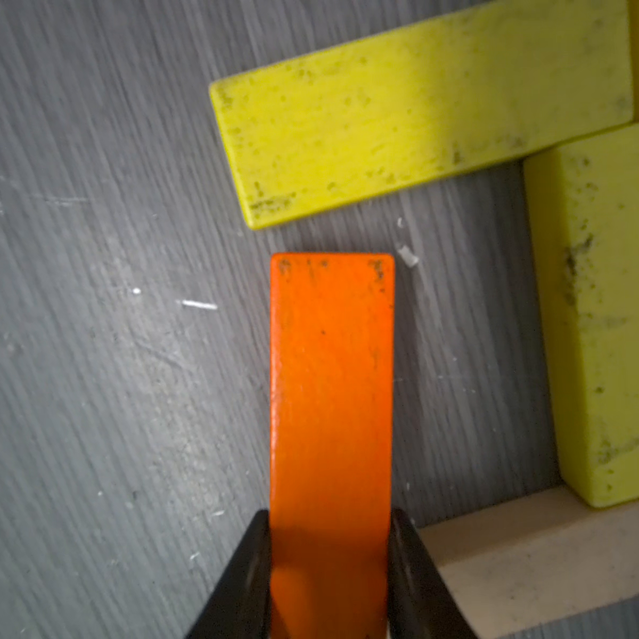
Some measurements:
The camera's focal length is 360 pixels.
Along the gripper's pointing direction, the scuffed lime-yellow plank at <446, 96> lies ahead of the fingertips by 2.6 centimeters.
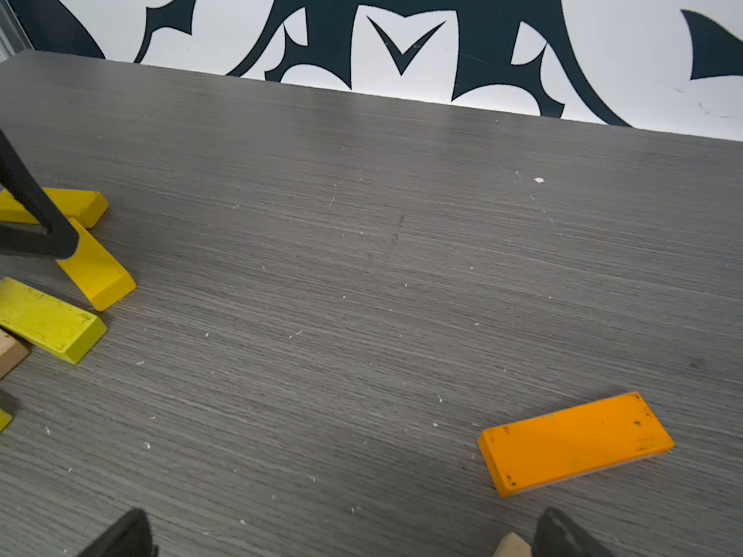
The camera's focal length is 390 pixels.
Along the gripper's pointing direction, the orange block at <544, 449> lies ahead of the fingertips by 7.9 centimeters.
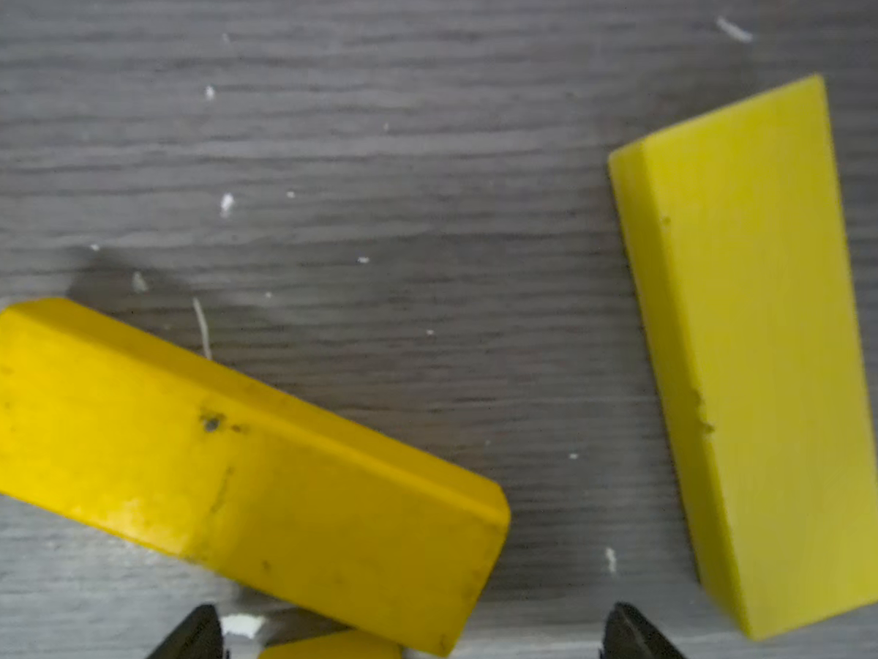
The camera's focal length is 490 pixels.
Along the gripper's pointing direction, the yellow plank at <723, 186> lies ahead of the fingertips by 1.7 centimeters.
